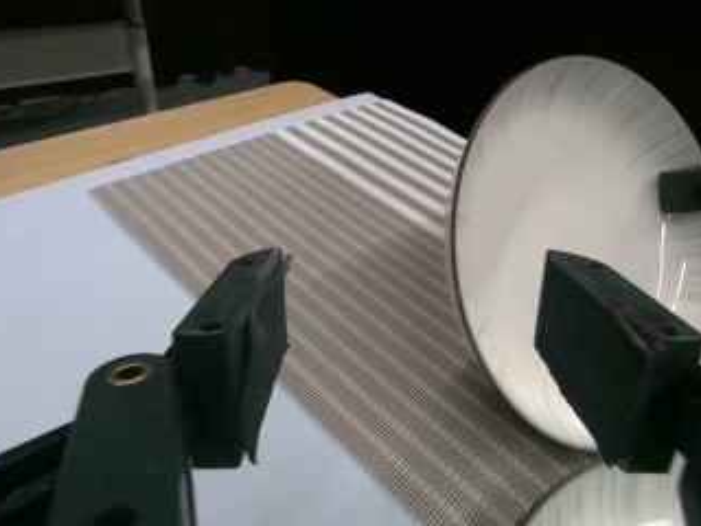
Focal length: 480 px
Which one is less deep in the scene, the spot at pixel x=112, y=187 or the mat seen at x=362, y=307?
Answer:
The mat seen at x=362, y=307
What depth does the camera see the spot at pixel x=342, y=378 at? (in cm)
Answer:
22.5 cm
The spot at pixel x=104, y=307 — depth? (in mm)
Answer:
239 mm
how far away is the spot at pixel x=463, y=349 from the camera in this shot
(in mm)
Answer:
246 mm
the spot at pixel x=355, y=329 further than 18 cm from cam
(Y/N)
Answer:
Y
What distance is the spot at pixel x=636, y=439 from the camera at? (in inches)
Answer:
2.8 in
